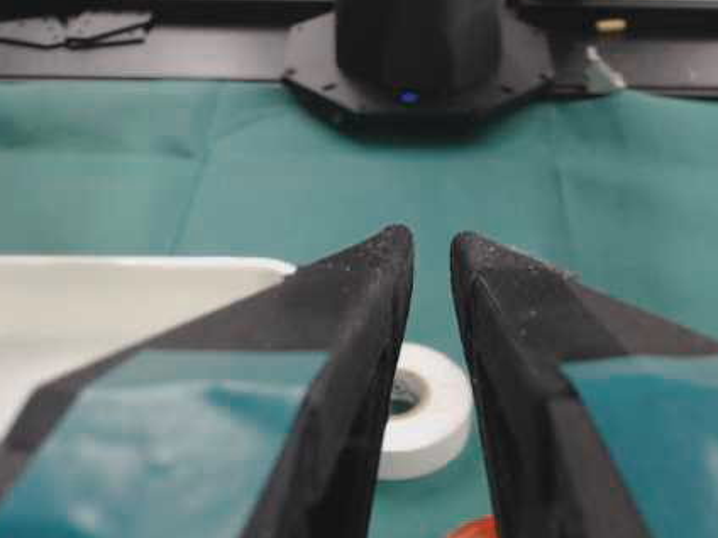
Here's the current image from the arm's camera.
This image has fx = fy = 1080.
* **the surface at column 712, row 93 rearward offset from the surface at column 557, row 501:** 70.6 centimeters
* **measured distance the surface at column 557, row 501 to the surface at column 571, row 244:** 56.8 centimeters
* **the surface at column 393, row 291 distance from lens:** 14.3 centimeters
